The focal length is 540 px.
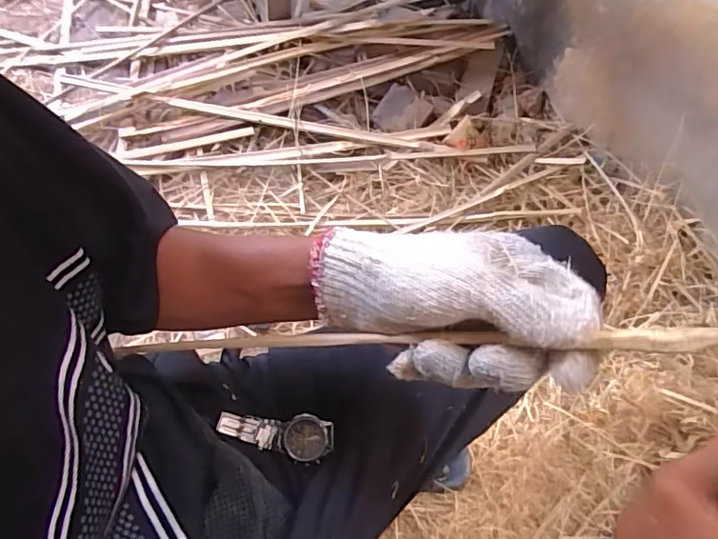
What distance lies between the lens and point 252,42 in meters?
1.122

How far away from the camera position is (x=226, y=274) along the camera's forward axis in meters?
0.345

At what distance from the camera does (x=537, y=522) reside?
2.300 ft

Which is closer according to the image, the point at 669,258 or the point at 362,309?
the point at 362,309

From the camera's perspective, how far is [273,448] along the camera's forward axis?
452 mm

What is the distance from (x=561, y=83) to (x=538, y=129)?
0.364ft

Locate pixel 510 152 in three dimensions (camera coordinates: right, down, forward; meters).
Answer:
(0.297, -0.228, 1.045)

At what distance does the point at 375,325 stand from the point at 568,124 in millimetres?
955

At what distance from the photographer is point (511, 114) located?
1.142m

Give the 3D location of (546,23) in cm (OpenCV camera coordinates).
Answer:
(38.3, -50.4, 109.7)

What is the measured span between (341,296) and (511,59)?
1078mm

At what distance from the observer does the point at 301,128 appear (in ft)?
3.397

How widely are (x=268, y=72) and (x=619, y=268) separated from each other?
78.7 cm

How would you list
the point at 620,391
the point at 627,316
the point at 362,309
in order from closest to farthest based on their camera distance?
the point at 362,309
the point at 620,391
the point at 627,316

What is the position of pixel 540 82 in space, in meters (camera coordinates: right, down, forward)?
(0.390, -0.402, 1.151)

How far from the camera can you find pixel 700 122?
841 millimetres

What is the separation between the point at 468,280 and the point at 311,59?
101.2 centimetres

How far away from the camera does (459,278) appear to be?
0.816ft

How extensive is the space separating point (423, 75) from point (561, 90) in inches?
11.47

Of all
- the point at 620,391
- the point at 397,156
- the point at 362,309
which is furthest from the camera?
the point at 397,156

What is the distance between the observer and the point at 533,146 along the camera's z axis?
105.4cm

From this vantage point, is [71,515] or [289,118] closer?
[71,515]

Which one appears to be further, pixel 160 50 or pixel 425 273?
pixel 160 50
